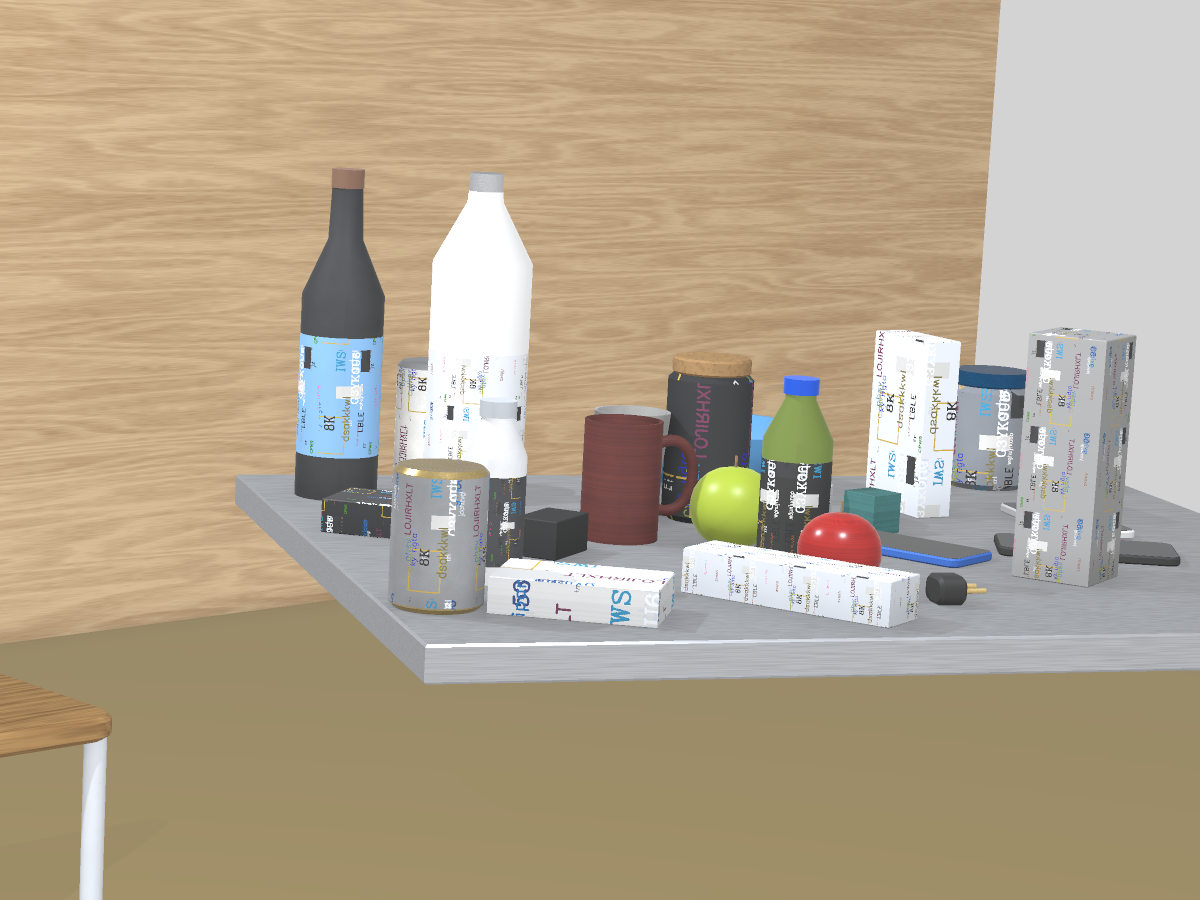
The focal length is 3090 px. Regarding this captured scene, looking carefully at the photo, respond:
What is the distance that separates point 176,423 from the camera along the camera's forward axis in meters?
6.394

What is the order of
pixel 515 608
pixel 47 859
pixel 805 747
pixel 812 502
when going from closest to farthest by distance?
1. pixel 515 608
2. pixel 812 502
3. pixel 47 859
4. pixel 805 747

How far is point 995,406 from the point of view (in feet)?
10.051

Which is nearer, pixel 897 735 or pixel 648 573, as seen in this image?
pixel 648 573

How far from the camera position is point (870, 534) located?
2503 mm

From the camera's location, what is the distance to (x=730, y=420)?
278.7 centimetres

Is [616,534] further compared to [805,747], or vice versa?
[805,747]

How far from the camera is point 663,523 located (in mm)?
2798

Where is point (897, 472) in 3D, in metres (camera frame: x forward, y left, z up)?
(2.922, -0.281, -0.021)

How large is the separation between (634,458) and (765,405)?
5.013 meters

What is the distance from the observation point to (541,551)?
2.594 metres

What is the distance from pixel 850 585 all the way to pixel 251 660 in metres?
3.854

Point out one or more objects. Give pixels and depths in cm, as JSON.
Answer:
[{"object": "bottle", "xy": [794, 467], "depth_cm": 254.0}, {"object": "box", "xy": [1073, 456], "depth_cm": 259.1}]

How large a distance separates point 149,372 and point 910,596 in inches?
161.18

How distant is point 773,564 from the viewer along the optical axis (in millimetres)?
2436

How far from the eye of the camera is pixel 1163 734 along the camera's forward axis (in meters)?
5.923

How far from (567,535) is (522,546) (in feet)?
0.410

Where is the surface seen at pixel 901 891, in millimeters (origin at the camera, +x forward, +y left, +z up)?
(4794, -468, -685)
